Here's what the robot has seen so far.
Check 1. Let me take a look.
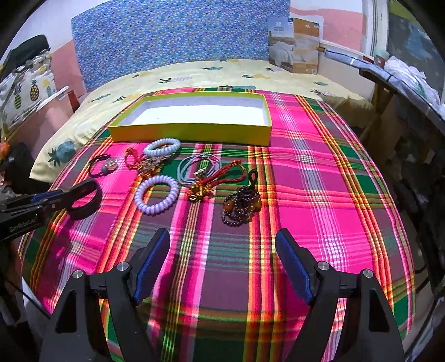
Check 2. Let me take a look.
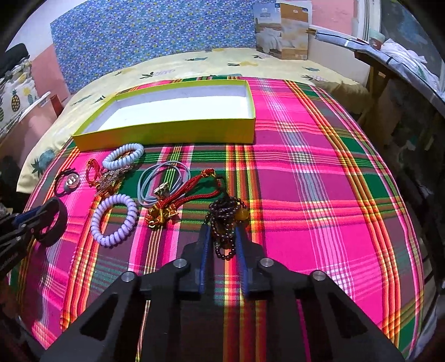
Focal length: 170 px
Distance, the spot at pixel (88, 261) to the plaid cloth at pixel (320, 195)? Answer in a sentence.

The vector from the spot at pixel (88, 261) to the plaid cloth at pixel (320, 195) has a length of 9.0 inches.

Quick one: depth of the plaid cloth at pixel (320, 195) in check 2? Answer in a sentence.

The distance from the camera to the plaid cloth at pixel (320, 195) in check 2 is 5.8 inches.

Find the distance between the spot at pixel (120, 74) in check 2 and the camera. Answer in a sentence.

The depth of the spot at pixel (120, 74) in check 2 is 34.2 inches.

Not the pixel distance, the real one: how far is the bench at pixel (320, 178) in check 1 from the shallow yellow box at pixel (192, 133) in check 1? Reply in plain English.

Straight-line distance, the bench at pixel (320, 178) in check 1 to the shallow yellow box at pixel (192, 133) in check 1: 7.5 inches.

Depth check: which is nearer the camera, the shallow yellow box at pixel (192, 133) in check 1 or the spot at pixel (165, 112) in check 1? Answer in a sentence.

Between the shallow yellow box at pixel (192, 133) in check 1 and the spot at pixel (165, 112) in check 1, the one more in the foreground is the shallow yellow box at pixel (192, 133) in check 1.

